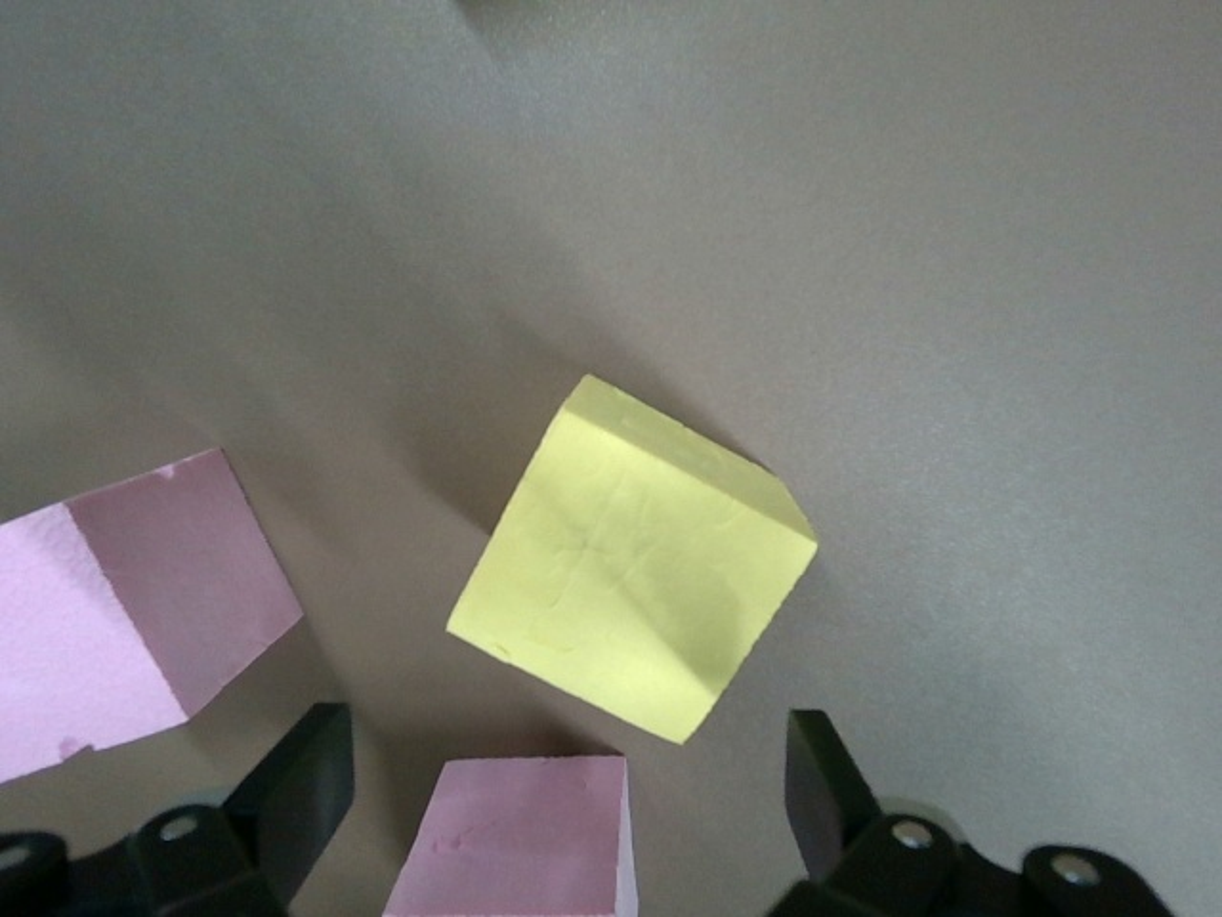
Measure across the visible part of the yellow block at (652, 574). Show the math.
Real span ≈ 6.3 cm
Edge pixels: (511, 498), (761, 634)
Span in the image = √((761 − 511)² + (634 − 498)²) = 285 px
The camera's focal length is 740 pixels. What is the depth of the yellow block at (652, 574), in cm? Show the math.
Depth = focal length × real span / span in the image = 740 × 6.3 / 285 = 16.4 cm
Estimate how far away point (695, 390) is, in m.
0.211
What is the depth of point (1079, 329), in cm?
20.1
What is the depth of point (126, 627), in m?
0.172
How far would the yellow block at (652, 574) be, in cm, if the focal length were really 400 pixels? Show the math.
Depth = focal length × real span / span in the image = 400 × 6.3 / 285 = 8.8 cm
